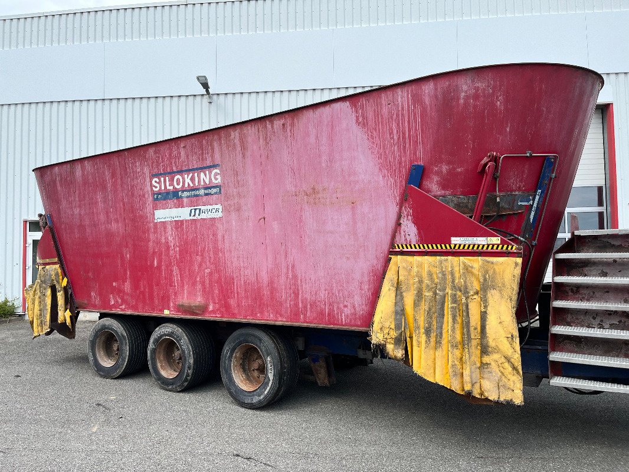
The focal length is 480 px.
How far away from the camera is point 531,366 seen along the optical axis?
4.24 metres

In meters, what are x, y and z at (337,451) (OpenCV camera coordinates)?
(0.21, 1.90, 4.27)

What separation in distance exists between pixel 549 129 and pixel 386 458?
3.10 meters

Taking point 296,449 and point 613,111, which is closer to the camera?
point 296,449

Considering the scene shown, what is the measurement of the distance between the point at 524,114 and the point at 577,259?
1.34 m

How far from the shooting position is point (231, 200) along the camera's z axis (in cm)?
566

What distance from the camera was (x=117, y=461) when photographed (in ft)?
13.4

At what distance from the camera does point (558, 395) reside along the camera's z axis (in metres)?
5.82

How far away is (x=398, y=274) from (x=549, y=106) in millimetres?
1889

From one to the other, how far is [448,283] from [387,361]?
13.6ft

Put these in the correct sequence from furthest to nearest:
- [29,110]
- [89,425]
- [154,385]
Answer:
[29,110] → [154,385] → [89,425]

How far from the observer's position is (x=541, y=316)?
516cm

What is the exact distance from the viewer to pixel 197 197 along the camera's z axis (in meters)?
5.99

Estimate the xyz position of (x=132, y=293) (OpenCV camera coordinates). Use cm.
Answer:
(-249, 79, 661)

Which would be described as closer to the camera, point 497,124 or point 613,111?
point 497,124

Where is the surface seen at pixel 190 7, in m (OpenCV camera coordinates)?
(-3.11, -5.74, 12.12)

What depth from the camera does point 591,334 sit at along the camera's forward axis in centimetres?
384

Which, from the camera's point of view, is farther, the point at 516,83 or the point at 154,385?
the point at 154,385

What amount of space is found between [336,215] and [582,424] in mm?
3223

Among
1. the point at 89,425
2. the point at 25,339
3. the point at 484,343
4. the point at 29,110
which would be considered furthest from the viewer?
the point at 29,110

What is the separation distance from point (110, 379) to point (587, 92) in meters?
6.81

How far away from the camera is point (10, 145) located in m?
13.4

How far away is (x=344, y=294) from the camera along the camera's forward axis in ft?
15.7
